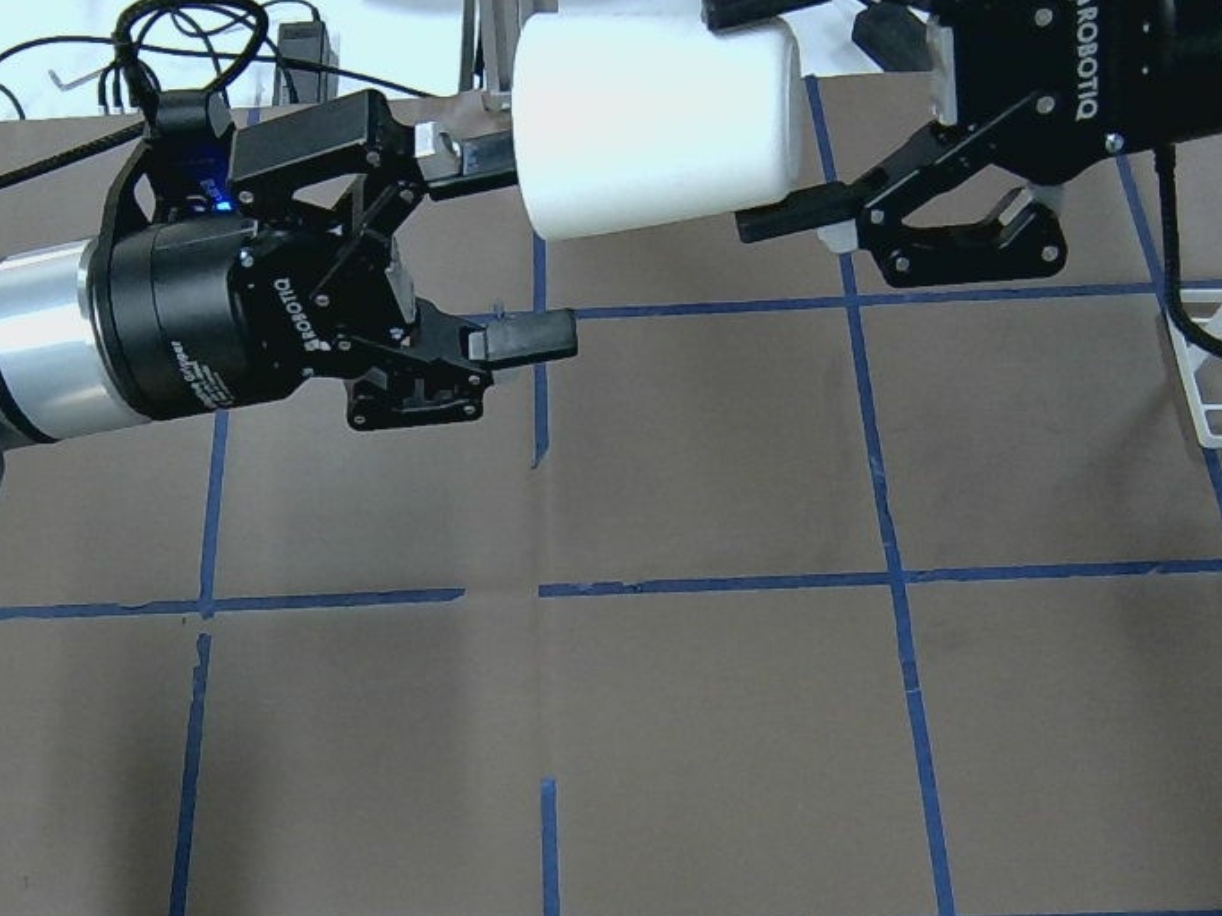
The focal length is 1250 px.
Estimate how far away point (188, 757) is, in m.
0.85
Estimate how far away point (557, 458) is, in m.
0.93
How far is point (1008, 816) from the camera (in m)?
0.80
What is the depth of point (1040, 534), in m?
0.88
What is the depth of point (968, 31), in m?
0.38
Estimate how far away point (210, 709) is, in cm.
86.3
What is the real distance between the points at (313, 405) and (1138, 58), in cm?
68.1
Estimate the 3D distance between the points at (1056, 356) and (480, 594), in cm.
47.2
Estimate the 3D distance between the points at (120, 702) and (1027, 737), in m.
0.61
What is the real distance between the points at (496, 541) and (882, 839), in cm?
33.3
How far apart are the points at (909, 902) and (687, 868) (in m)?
0.14
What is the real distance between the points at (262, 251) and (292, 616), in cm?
44.9
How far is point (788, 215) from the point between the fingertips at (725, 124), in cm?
3.6
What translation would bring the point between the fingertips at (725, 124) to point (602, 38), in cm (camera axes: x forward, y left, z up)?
-0.8, 4.1, 2.4
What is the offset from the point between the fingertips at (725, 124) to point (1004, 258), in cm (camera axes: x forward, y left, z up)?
0.7, -9.4, -4.2
